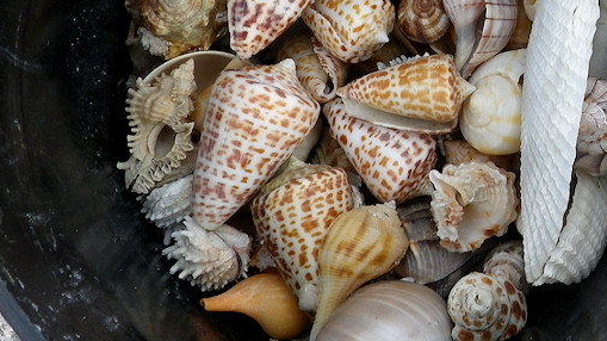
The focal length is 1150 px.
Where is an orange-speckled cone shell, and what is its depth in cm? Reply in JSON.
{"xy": [247, 136], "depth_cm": 37.9}
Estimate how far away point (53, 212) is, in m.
0.35
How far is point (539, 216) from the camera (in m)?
0.37
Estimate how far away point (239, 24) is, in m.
0.39
